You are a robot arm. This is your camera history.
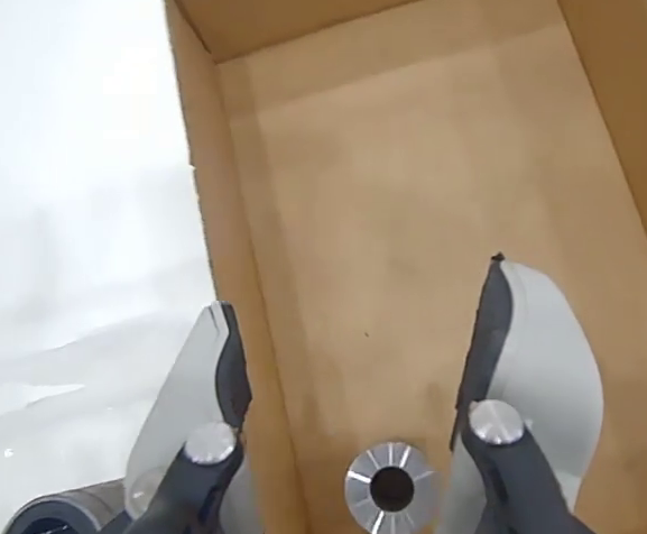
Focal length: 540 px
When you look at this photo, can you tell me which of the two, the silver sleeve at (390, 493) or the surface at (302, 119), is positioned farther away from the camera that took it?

The surface at (302, 119).

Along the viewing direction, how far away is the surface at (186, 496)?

Approximately 8.0 centimetres.

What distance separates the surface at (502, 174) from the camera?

Approximately 27.7 centimetres.

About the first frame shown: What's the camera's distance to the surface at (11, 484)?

Approximately 29.1 centimetres.

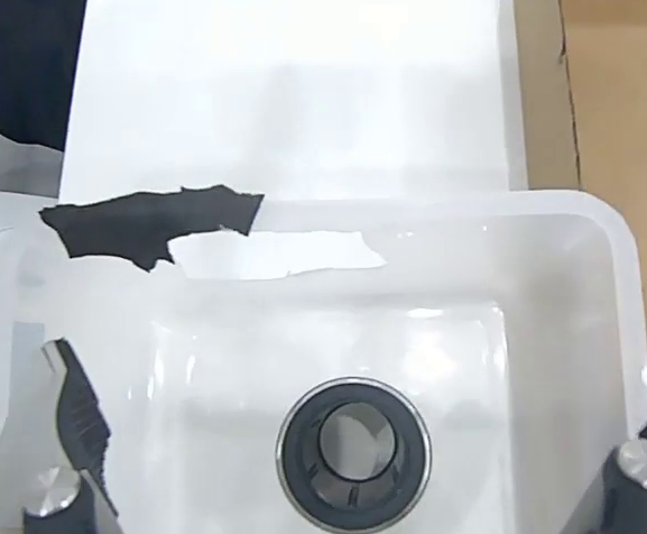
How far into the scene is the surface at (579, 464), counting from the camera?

Approximately 16.9 centimetres.

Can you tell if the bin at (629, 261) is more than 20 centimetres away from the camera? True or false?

False.

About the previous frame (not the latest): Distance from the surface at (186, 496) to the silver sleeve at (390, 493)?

Approximately 15.0 centimetres.

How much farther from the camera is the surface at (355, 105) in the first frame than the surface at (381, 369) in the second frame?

6.2 centimetres.

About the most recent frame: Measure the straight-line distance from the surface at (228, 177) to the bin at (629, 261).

Approximately 18.9 centimetres.

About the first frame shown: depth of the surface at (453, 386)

Approximately 25.5 centimetres.

